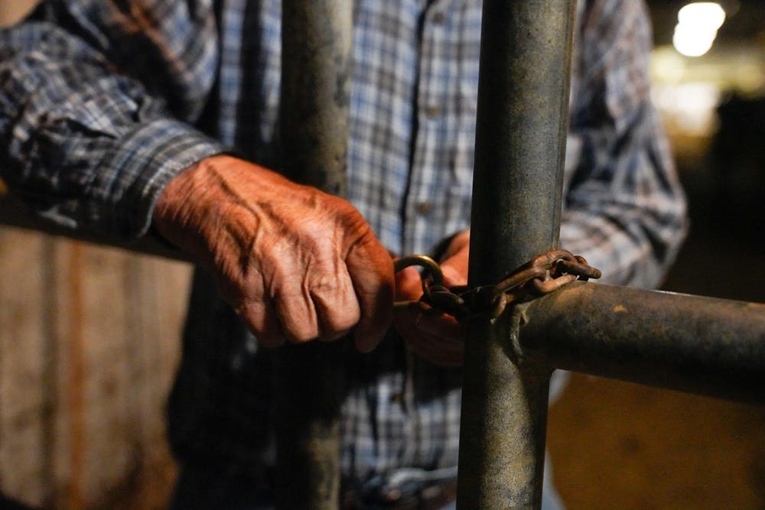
**Which one is closer to the lens, pixel (62, 205) or the rusty chain, in this image?**
rusty chain

**What distance is there between the rusty chain seen at (498, 293) and pixel (333, 82)? (in meters) Just the number.**
0.234

**Which sits in front relative to the camera, pixel (481, 216) or pixel (333, 82)?**
pixel (481, 216)

**Give me the direct distance from pixel (481, 216) to pixel (62, 205). (in meters) Just the number.**
0.518

**depth from camera for pixel (597, 361)
(in meters) Just the number.**
0.697

